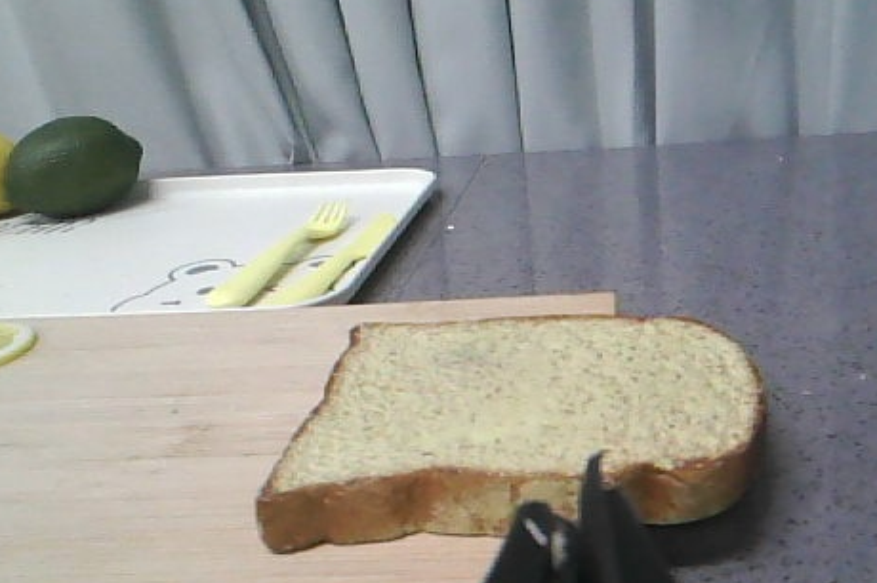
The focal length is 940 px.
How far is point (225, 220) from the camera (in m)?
0.617
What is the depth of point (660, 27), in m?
0.715
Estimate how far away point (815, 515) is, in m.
0.282
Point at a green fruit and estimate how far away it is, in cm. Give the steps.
Position in the image: (73, 168)
Endpoints: (73, 117), (73, 216)
Size in pixels = 216 - 117 = 99 px
Physical size ≈ 6.6 cm
Distance = focal length * physical size / size in pixels = 940 * 6.6 / 99 = 62.7 cm
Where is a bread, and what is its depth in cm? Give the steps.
Position in the image: (445, 422)
Endpoints: (290, 440), (764, 405)
Size in pixels = sqrt((764 - 290)^2 + (440 - 405)^2) = 475 px
Physical size ≈ 14.1 cm
Distance = focal length * physical size / size in pixels = 940 * 14.1 / 475 = 27.9 cm
